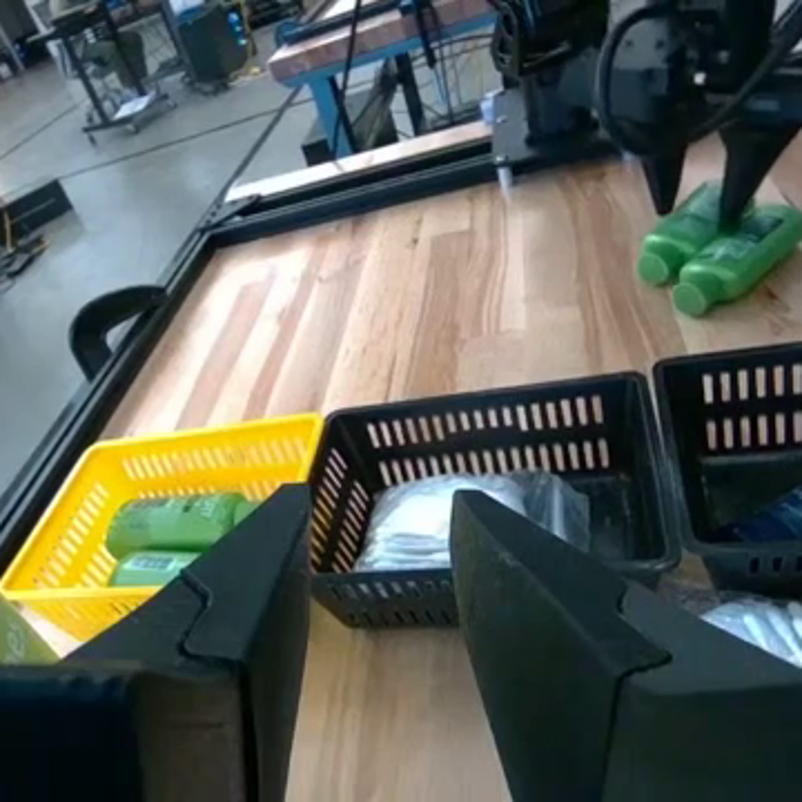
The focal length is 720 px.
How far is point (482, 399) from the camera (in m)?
0.349
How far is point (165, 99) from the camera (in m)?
5.303
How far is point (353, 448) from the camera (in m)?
0.377
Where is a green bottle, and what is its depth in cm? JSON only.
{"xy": [745, 255], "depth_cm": 41.6}
